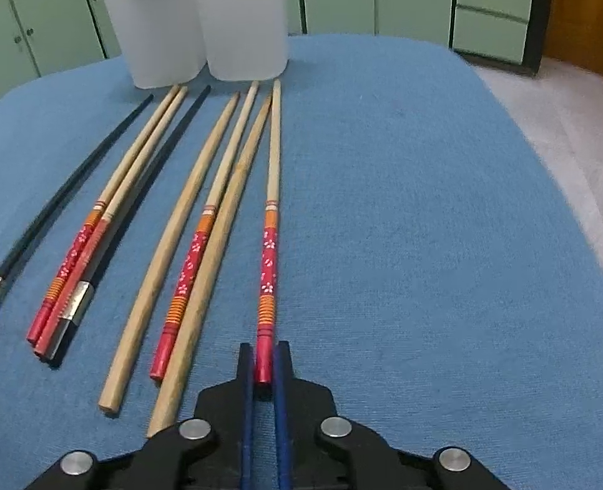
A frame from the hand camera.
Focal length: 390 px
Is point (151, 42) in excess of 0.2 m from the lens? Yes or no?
Yes
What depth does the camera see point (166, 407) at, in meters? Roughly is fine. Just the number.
0.11
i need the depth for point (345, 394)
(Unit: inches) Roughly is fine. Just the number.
5
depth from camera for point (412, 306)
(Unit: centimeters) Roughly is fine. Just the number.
14
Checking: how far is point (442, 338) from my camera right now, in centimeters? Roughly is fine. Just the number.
13
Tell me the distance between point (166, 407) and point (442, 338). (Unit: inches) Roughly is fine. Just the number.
4
